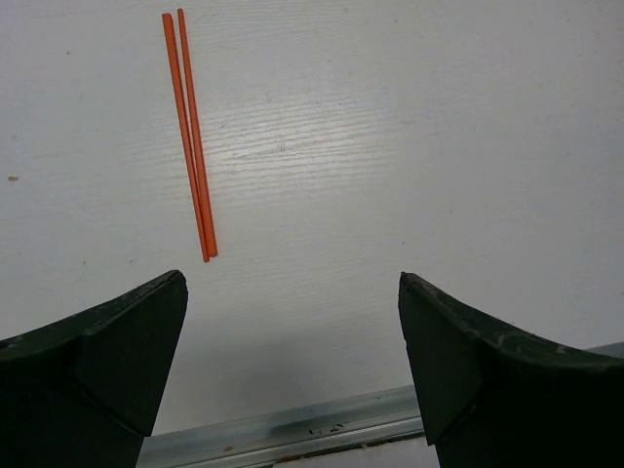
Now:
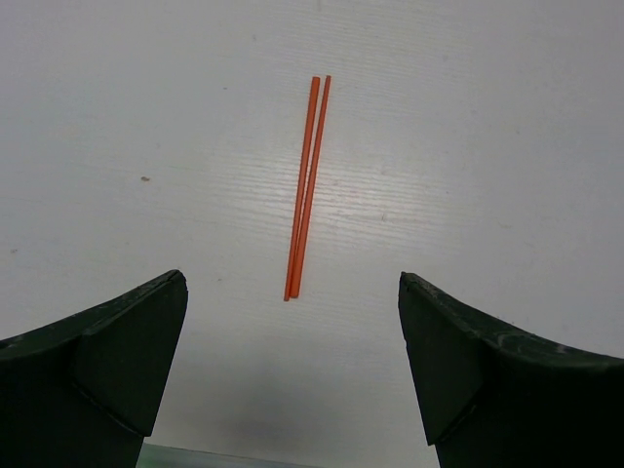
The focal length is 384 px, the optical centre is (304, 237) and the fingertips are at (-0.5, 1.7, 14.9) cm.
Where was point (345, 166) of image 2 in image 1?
[227, 105]
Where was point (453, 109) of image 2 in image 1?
[324, 13]
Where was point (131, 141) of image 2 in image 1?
out of view
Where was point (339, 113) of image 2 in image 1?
[204, 48]
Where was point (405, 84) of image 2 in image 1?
out of view
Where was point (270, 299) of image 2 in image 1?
[190, 265]
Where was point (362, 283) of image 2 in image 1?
[279, 221]
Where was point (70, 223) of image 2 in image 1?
out of view
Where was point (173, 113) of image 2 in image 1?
[18, 96]
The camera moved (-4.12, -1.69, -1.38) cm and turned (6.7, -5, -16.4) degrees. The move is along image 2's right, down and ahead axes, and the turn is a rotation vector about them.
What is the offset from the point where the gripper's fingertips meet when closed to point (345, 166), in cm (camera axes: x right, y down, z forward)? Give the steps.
Same point in image 1: (227, 105)
Lens distortion: small
Without the rotation = (227, 105) rotated by (-6.7, 5, 16.4) degrees = (295, 143)
Disparity in x = 295 − 345 = -50 px
Pixels from centre = 295 − 304 = -9 px
Depth = (focal length × move right − pixels from centre × move ahead) ÷ disparity = (384 × (-4.12) − (-9) × (-1.38)) ÷ (-50) = (-1582.08 − 12.42) ÷ (-50) = -1594.5 ÷ (-50) = 31.9 cm
Right of the camera = (x − centre x) × depth ÷ focal length = (345 − 304) × 31.9 ÷ 384 = 3.4 cm
Down from the camera = (y − centre y) × depth ÷ focal length = (166 − 237) × 31.9 ÷ 384 = -5.9 cm
From the fingertips = (right, down, depth) − fingertips = (3.4, -5.9, 31.9) − (-0.5, 1.7, 14.9) = (3.9, -7.6, 17.0) cm
Between the fingers? no
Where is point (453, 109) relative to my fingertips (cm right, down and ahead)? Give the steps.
Same point in image 1: (324, 13)
Lens distortion: small
Without the rotation = (324, 13) rotated by (-6.7, 5, 16.4) degrees = (409, 85)
Disparity in x = 409 − 453 = -44 px
Pixels from centre = 409 − 304 = 105 px
Depth = (focal length × move right − pixels from centre × move ahead) ÷ disparity = (384 × (-4.12) − 105 × (-1.38)) ÷ (-44) = (-1582.08 − (-144.9)) ÷ (-44) = -1437.18 ÷ (-44) = 32.7 cm
Right of the camera = (x − centre x) × depth ÷ focal length = (453 − 304) × 32.7 ÷ 384 = 12.7 cm
Down from the camera = (y − centre y) × depth ÷ focal length = (109 − 237) × 32.7 ÷ 384 = -10.9 cm
From the fingertips = (right, down, depth) − fingertips = (12.7, -10.9, 32.7) − (-0.5, 1.7, 14.9) = (13.2, -12.6, 17.8) cm
Between the fingers? no
